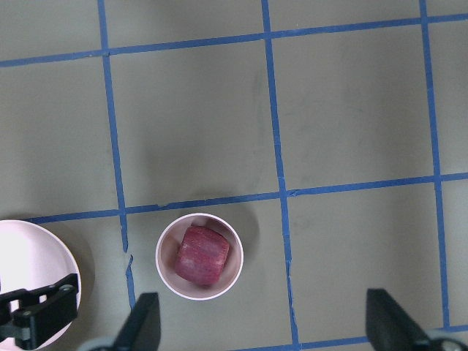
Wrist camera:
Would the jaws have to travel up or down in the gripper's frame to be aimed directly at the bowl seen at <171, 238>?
down
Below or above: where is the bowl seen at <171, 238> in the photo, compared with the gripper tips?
above
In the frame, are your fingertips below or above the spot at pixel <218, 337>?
above
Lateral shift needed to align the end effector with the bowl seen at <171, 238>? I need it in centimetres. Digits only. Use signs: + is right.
-10.8
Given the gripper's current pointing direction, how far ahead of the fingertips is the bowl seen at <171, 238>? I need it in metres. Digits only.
0.329
